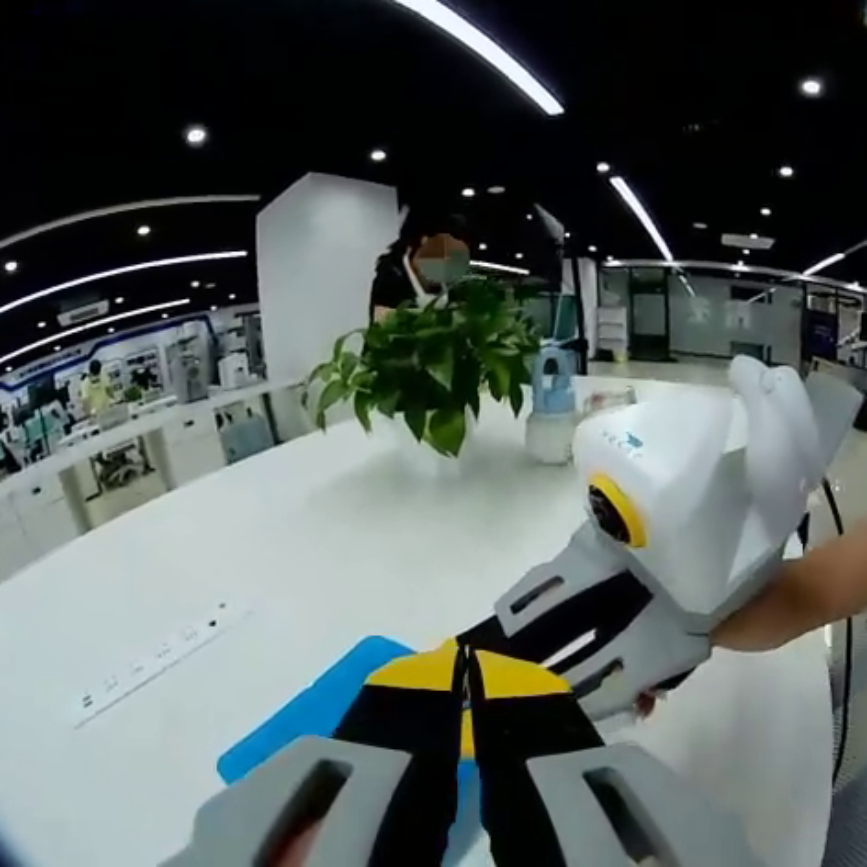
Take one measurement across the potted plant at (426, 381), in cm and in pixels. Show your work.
True size ≈ 35.0 cm
Edge pixels: (357, 418), (533, 327)
Size in pixels = √((533 − 357)² + (418 − 327)²) = 198 px
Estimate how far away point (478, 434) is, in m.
0.911
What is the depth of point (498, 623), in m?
0.159
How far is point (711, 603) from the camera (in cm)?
9.3
